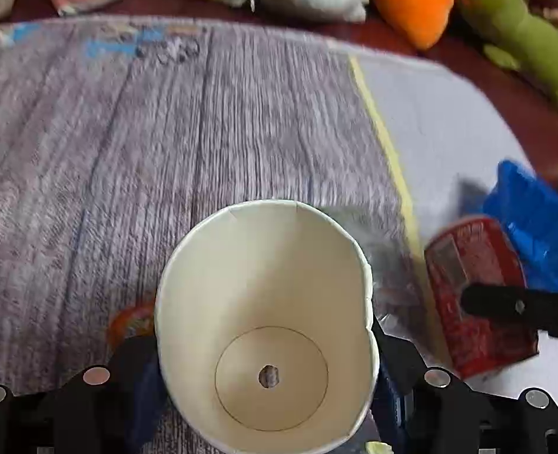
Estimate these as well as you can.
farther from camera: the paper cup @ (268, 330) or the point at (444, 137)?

The point at (444, 137)

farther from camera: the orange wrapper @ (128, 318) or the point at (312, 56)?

The point at (312, 56)

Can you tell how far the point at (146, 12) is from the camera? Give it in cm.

48.1 cm

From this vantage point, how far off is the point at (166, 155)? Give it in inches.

10.1 in

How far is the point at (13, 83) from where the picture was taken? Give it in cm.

25.8 cm

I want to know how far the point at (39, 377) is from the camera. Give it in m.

0.155 m

